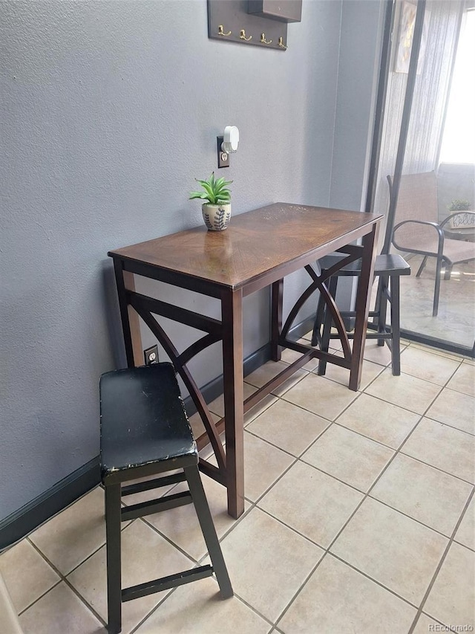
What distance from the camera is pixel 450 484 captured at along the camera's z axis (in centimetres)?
161

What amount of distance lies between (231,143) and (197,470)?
128 centimetres

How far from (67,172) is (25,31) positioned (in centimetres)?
36

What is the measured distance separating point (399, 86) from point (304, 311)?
4.54 feet

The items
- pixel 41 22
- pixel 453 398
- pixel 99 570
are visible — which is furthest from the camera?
pixel 453 398

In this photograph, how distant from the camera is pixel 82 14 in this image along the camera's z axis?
3.86ft

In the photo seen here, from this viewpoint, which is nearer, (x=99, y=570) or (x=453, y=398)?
(x=99, y=570)

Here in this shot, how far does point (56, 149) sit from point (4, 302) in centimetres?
47

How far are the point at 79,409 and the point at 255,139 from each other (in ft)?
4.60

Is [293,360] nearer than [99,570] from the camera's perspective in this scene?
No

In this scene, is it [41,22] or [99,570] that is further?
[99,570]

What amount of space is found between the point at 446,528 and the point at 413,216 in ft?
6.01

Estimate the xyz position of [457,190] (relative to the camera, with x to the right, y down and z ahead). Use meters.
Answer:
(1.27, -0.73, 2.37)

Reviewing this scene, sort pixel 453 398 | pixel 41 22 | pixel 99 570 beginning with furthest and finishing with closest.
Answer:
pixel 453 398 → pixel 99 570 → pixel 41 22

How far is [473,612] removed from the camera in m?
1.19

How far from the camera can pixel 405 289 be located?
2.78 metres

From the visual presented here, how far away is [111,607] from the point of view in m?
1.09

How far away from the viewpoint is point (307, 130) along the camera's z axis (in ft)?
7.23

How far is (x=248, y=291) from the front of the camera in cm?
123

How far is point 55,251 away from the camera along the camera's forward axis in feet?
4.23

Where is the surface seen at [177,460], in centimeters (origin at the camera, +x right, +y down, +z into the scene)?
(-15, 35, 100)

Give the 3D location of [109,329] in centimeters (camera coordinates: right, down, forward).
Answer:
(-48, 5, 153)

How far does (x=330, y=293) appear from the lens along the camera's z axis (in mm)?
2252
